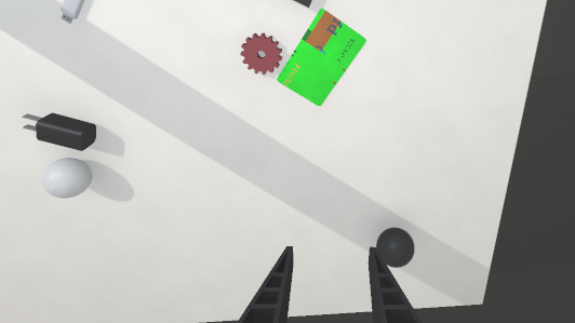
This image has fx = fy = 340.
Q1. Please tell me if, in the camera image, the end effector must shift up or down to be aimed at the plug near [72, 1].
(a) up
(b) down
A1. (a)

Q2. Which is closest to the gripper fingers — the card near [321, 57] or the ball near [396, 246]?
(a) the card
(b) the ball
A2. (a)

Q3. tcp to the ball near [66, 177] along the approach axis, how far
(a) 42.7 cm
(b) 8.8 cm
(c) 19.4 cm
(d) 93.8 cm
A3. (c)

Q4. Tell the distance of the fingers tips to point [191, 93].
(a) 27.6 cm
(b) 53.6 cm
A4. (a)

